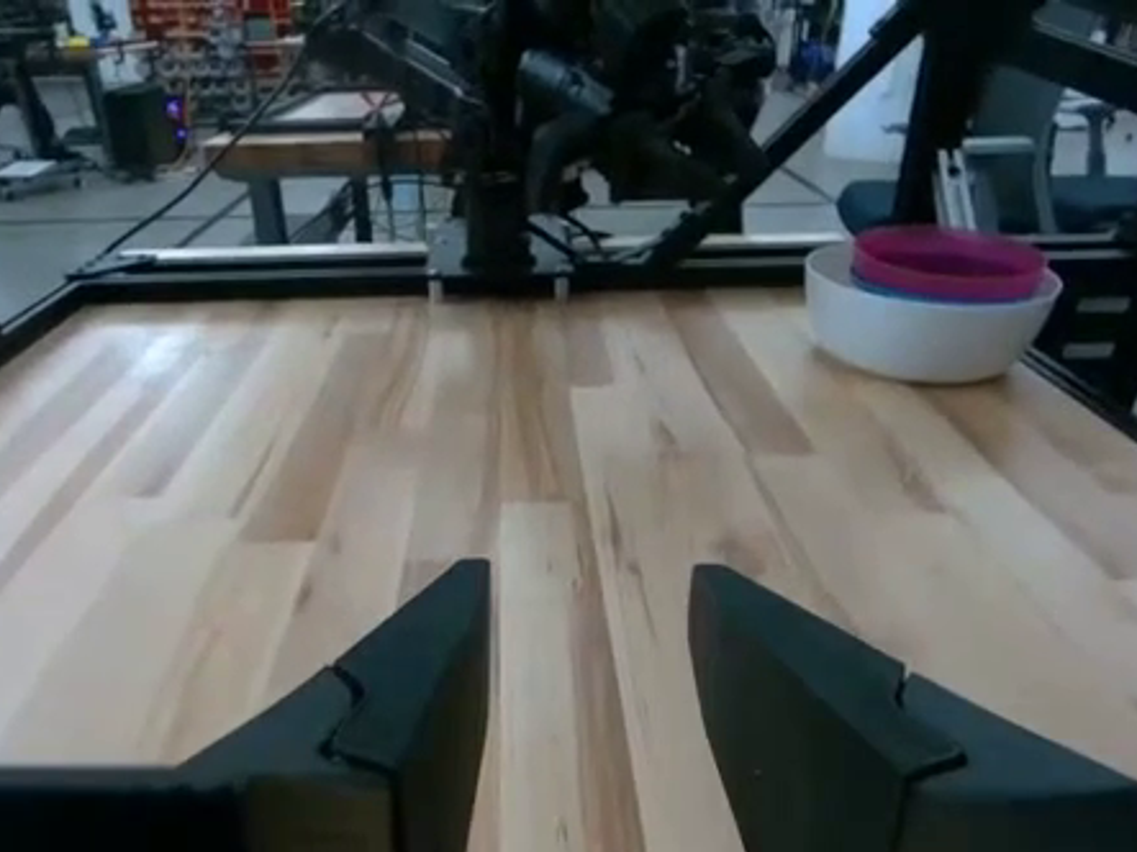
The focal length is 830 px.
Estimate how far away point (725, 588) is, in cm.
9.6
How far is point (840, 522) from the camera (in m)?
0.40
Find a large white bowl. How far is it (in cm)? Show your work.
Pixel: (917, 342)
Opposite edges: (809, 302), (1035, 334)
Apparent size = √((1035 − 809)² + (334 − 302)²) = 228 px
Actual size ≈ 14.4 cm
Depth = focal length × actual size ÷ apparent size = 830 × 14.4 ÷ 228 = 52.4 cm
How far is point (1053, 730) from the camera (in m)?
0.28
